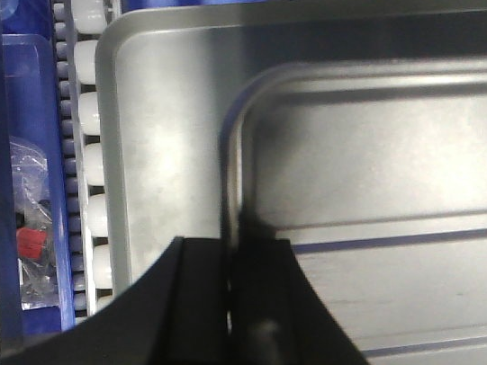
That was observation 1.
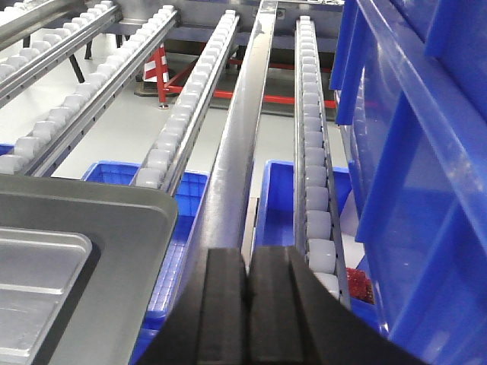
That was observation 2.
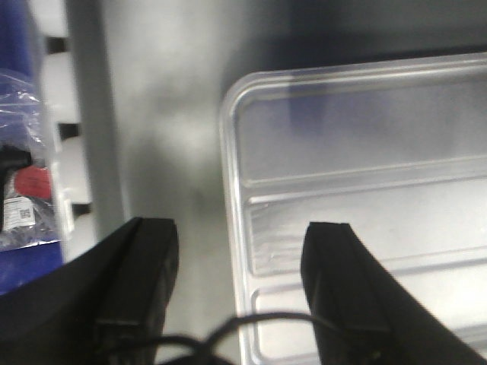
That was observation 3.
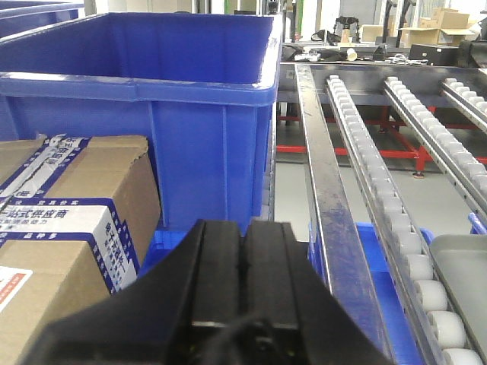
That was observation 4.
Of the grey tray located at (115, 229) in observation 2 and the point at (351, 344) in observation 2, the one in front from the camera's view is the point at (351, 344) in observation 2.
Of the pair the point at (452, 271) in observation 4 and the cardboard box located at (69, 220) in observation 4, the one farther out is the point at (452, 271) in observation 4.
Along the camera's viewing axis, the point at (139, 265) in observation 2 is 30.2 centimetres out.
